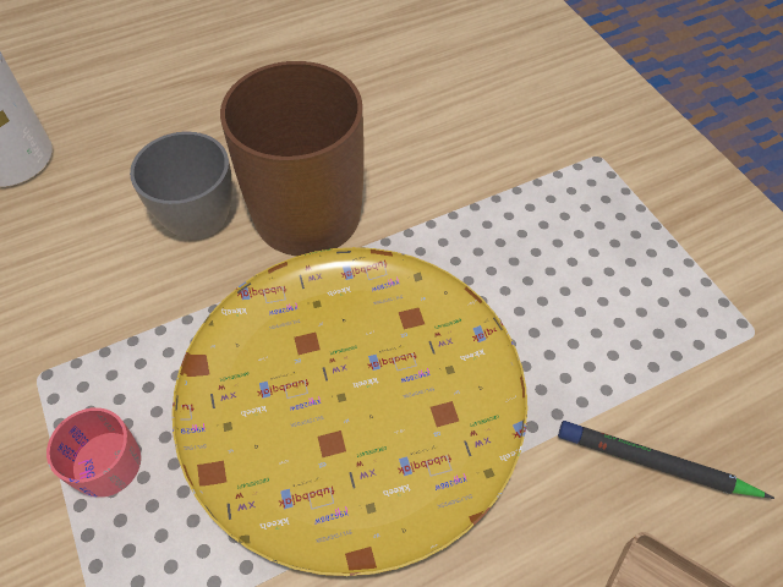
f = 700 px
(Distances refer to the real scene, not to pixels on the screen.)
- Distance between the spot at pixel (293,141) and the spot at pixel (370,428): 10 inches
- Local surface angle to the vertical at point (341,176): 1°
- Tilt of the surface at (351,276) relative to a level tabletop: 14°
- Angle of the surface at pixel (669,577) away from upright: 90°
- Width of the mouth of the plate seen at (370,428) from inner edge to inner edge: 10 inches
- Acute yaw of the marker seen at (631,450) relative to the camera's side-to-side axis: 20°
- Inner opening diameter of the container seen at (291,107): 4 inches
